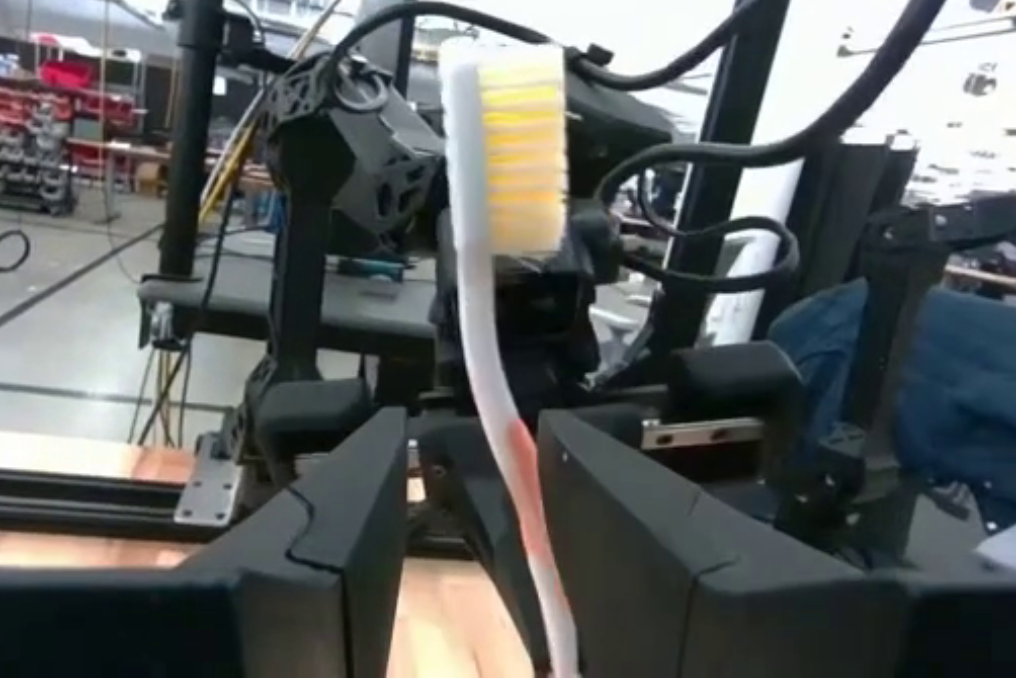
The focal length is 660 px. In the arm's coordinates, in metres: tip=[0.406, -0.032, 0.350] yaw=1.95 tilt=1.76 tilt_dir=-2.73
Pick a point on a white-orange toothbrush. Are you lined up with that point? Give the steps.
White-orange toothbrush: at (500, 195)
Going straight down, the gripper lands at: (475, 433)
Gap right in the picture ≈ -0.004 m
Gap up in the picture ≈ -0.008 m (as if seen from straight overhead; perspective puts the point's pixel above the landing spot)
Picture right, in the arm's axes = (cos(yaw), sin(yaw)) = (cos(1.95), sin(1.95)) = (-0.370, 0.929)
Picture up, in the arm's axes = (-sin(yaw), cos(yaw)) = (-0.929, -0.370)
Move = gap right × picture right + gap up × picture up = -0.004 × (-0.370, 0.929) + (-0.008) × (-0.929, -0.370) = (0.009, -0.001) m
Target = tip + move = (0.406, -0.032) + (0.009, -0.001) = (0.415, -0.033) m
Distance to move = √(0.009² + (-0.001)²) = 0.009 m
Lined up (within 0.02 m)? 0.009 < 0.02, so yes
